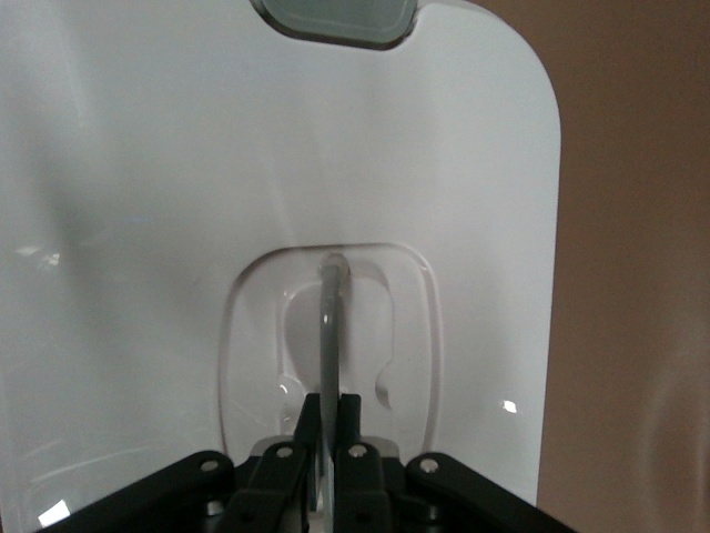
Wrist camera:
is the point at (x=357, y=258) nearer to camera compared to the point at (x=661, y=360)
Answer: yes
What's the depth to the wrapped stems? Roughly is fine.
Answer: I don't see the wrapped stems anywhere in the frame.
